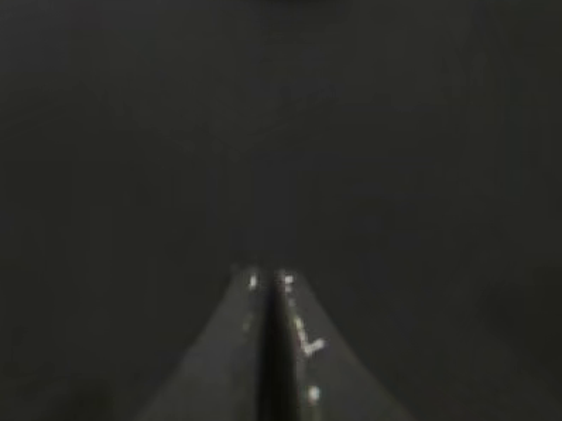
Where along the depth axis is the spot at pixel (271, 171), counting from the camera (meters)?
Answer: The depth is 0.363m.
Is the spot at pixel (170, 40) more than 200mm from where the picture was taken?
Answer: Yes
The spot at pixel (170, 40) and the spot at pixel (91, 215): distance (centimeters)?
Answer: Just about 13.9cm.
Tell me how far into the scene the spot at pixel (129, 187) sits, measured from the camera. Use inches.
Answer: Roughly 13.8in from the viewpoint.
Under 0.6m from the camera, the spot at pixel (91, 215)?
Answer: Yes
